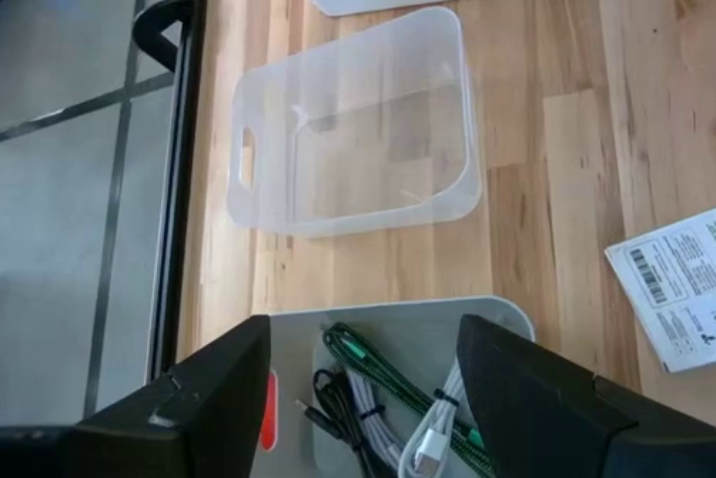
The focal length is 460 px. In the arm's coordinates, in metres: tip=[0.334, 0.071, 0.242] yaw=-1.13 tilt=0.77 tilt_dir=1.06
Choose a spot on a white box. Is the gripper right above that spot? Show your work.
White box: pixel (702, 268)
Spot straight below the gripper: (527, 366)
Gap right in the picture ≈ 0.107 m
Gap up in the picture ≈ 0.055 m
Picture right, in the arm's axes = (cos(yaw), sin(yaw)) = (cos(-1.13), sin(-1.13)) = (0.427, -0.904)
Picture up, in the arm's axes = (-sin(yaw), cos(yaw)) = (0.904, 0.427)
Move = gap right × picture right + gap up × picture up = 0.107 × (0.427, -0.904) + 0.055 × (0.904, 0.427) = (0.095, -0.073) m
Target = tip + move = (0.334, 0.071) + (0.095, -0.073) = (0.429, -0.002) m
Length of the move = √(0.095² + (-0.073)²) = 0.120 m
Lined up (within 0.02 m)? 0.120 ≥ 0.02, so no
